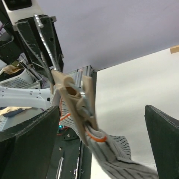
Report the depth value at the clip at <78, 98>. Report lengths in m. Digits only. 0.118
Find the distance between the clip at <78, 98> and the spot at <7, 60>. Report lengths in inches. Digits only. 14.7
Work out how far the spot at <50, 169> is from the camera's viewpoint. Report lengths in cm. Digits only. 54.0
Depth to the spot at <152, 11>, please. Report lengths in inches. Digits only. 24.6
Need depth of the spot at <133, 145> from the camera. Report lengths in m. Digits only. 0.463
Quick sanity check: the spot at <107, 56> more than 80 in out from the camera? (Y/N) N.
